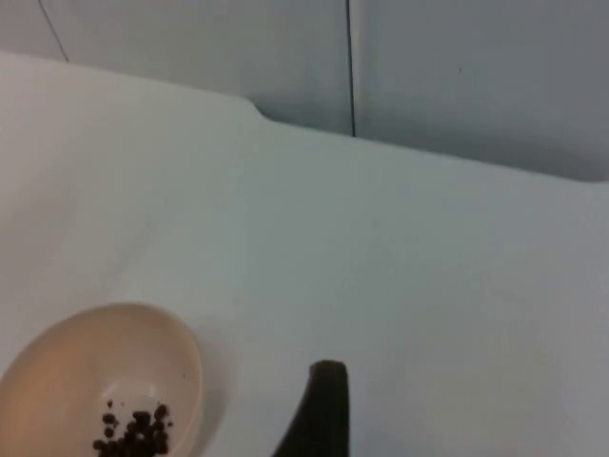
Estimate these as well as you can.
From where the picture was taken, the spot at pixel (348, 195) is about 582 millimetres away.
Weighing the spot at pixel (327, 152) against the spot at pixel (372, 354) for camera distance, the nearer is the spot at pixel (372, 354).
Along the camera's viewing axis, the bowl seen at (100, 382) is 456 millimetres out.
